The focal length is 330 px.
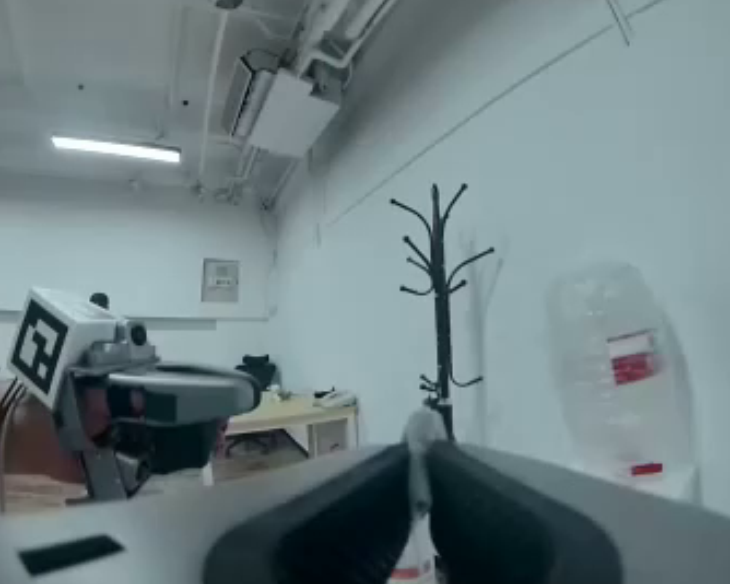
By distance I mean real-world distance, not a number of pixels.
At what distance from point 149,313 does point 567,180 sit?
4327 mm

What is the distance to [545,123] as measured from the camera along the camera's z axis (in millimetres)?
982

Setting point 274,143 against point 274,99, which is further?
point 274,143

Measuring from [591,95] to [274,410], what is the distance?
2339 millimetres

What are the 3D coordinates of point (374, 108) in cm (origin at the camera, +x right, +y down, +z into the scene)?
(4.3, -128.7, 213.7)

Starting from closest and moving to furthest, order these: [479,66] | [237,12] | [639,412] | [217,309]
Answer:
[639,412], [479,66], [237,12], [217,309]

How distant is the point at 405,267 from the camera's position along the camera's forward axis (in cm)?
173.4

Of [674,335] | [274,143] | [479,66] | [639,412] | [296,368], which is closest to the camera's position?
[639,412]

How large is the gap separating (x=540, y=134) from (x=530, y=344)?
757 mm

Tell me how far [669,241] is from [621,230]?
14.4 centimetres

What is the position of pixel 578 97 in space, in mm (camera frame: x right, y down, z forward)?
(694, -657, 859)

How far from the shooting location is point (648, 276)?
693 millimetres

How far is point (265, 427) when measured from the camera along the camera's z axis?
189.4 centimetres

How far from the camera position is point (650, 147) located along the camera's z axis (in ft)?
2.200

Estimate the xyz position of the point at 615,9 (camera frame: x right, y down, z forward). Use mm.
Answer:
(796, -949, 690)

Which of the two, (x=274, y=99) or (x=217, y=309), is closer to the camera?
(x=274, y=99)

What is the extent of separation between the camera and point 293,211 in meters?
3.716

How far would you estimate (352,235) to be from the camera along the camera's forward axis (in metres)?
2.320

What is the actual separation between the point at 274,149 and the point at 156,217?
80.38 inches

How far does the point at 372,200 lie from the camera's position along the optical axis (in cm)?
208.8

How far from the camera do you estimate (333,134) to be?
9.101 ft

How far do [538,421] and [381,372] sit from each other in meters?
1.048

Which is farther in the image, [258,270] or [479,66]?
[258,270]
